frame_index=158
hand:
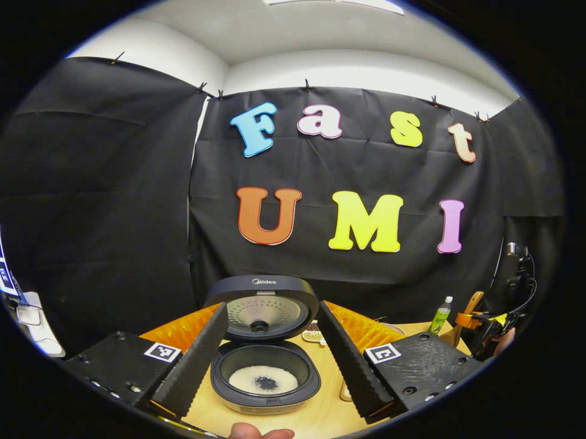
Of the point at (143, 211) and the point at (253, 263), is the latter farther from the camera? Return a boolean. true
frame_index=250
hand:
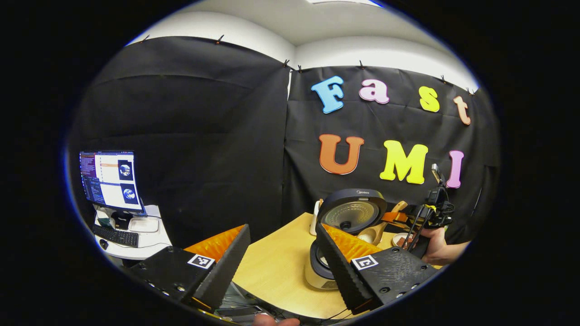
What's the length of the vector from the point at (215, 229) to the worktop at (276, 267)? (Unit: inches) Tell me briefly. Roughly 24.3 inches.
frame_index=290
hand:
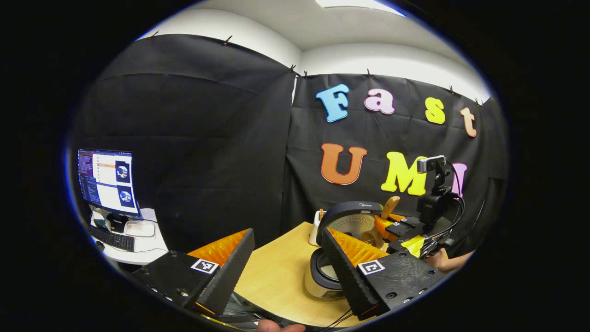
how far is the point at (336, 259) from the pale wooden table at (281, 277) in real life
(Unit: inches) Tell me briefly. About 19.8 inches apart.
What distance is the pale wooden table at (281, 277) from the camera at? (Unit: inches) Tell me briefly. Somewhere near 16.1 inches.
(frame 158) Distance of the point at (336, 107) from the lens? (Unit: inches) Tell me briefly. Somewhere near 35.3 inches.
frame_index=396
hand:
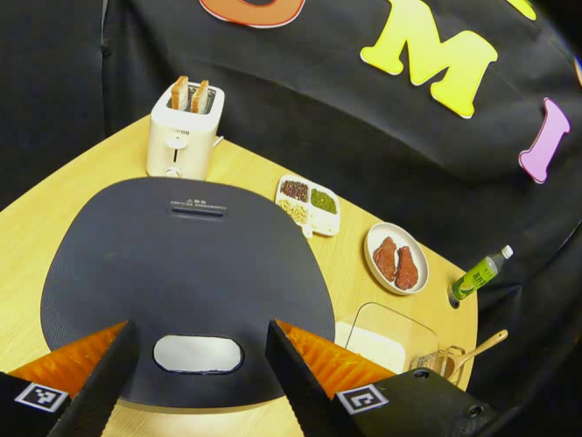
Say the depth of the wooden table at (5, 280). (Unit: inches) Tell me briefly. Depth: 9.4 inches.
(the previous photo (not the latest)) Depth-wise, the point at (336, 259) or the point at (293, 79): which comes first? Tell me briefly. That would be the point at (336, 259).
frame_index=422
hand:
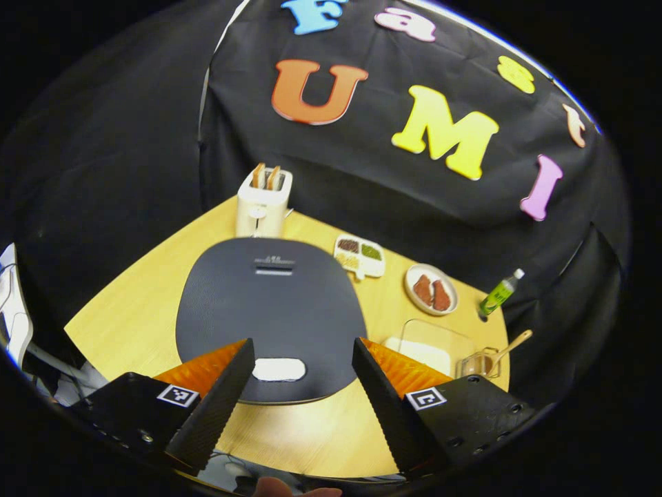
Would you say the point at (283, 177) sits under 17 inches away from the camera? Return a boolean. false
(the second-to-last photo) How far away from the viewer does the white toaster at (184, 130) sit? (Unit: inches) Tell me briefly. The depth is 16.5 inches.
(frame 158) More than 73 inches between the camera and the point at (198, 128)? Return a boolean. false
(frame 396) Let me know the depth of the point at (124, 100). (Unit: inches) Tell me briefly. 29.7 inches from the camera.
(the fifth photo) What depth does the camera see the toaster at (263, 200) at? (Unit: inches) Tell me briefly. That's 18.8 inches.
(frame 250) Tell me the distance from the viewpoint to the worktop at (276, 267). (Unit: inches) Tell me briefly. Approximately 16.6 inches.
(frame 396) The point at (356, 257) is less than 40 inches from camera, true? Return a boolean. true
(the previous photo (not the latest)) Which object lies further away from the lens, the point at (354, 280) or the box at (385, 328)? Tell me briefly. I'd go with the point at (354, 280).
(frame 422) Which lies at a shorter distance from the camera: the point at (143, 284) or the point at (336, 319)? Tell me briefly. The point at (336, 319) is closest.
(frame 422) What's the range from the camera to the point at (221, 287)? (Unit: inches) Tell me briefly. Somewhere near 9.1 inches.
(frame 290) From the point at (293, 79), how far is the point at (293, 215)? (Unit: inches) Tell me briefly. Roughly 54.4 inches.
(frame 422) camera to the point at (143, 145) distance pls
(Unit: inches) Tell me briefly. Roughly 19.3 inches from the viewpoint.
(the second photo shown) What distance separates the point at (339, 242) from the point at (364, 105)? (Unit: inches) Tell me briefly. approx 43.6 inches
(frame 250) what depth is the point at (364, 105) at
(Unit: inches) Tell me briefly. 35.0 inches from the camera.
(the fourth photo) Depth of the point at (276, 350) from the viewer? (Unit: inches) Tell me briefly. Approximately 5.4 inches.
